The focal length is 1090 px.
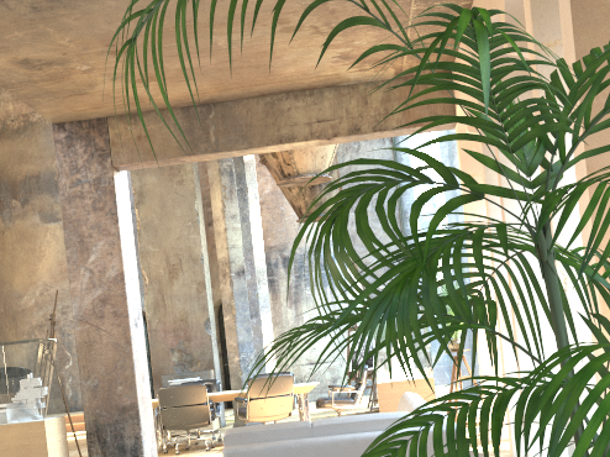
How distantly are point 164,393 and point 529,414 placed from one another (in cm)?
1216

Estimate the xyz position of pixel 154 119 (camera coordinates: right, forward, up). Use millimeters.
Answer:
(-1601, 11775, 1144)

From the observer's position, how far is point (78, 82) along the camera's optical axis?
10.3 m

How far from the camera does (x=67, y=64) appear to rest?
32.0 ft

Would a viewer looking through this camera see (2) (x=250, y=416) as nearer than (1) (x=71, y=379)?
Yes

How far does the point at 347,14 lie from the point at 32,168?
17.6 m

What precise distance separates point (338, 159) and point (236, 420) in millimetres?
4583

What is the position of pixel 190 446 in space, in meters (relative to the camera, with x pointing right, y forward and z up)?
(-1.48, 13.84, -2.82)

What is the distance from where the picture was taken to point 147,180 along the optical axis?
1881 centimetres

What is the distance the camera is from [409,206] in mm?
25415

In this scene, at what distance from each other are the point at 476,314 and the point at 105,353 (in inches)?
371

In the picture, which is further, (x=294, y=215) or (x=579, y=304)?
(x=294, y=215)

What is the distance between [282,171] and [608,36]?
35.4 ft

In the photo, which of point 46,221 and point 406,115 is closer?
point 406,115

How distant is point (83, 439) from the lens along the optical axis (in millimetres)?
19221

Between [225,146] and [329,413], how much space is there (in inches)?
350

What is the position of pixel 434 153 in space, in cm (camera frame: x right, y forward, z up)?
(582, 5056, 328)

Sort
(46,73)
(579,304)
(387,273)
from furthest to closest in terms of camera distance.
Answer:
(46,73) → (579,304) → (387,273)

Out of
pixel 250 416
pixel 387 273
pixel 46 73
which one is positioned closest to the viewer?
pixel 387 273

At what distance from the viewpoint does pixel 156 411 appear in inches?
560

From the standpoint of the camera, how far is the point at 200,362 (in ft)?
60.4

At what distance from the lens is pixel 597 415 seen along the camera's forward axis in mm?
1473

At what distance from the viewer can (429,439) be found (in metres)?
5.99
